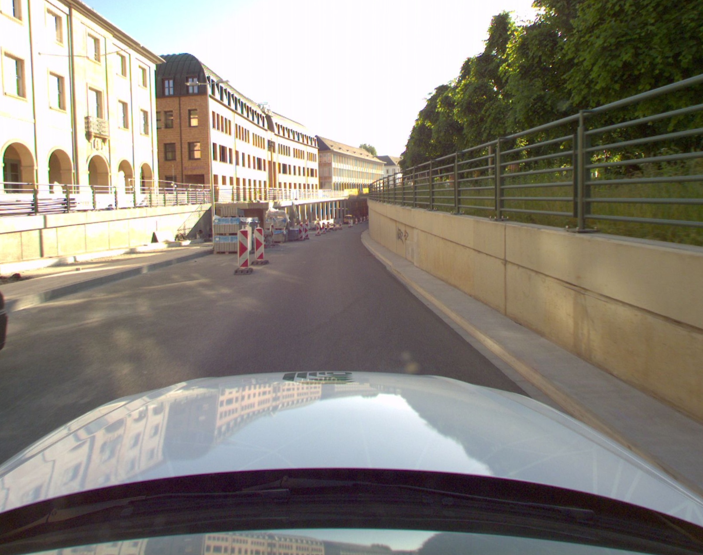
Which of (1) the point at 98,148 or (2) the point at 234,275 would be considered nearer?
(2) the point at 234,275

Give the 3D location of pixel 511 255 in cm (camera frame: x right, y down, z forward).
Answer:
(205, -32, 574)

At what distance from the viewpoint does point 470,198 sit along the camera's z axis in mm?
8871

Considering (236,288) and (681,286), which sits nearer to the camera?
(681,286)

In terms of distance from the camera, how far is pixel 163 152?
4630cm

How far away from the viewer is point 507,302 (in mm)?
6033

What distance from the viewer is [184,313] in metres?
6.63

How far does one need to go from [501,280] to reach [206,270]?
8695mm

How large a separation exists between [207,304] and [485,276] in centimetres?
457

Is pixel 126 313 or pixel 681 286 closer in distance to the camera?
pixel 681 286

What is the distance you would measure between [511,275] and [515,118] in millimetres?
12664

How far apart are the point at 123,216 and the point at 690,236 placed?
2326 cm

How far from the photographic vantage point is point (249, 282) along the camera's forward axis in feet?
32.6

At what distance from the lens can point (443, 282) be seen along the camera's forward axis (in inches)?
348

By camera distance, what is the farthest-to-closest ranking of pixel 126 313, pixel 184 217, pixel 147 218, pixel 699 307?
1. pixel 184 217
2. pixel 147 218
3. pixel 126 313
4. pixel 699 307

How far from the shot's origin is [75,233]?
17.5 m

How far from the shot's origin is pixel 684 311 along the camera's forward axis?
3.17 metres

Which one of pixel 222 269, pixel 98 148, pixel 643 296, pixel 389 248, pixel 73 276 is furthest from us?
pixel 98 148

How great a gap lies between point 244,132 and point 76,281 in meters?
56.5

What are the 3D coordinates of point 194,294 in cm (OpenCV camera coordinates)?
(-310, 33, 822)

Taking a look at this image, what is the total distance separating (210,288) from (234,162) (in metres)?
50.5

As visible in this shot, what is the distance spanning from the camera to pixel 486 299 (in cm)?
679

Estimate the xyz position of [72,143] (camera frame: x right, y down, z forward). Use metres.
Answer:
(-17.38, -8.10, 23.90)
